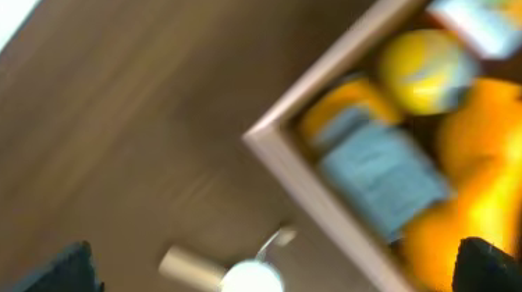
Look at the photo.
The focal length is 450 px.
Would the yellow toy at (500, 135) get closer to the centre if the camera's view shifted left?
=> No.
In standard image coordinates, is the x value of the yellow toy greater than half the image width?
=> Yes.
Which is nearer to bumping into the top border of the picture: the multicoloured two-by-two puzzle cube at (494, 6) or the yellow toy?
=> The multicoloured two-by-two puzzle cube.
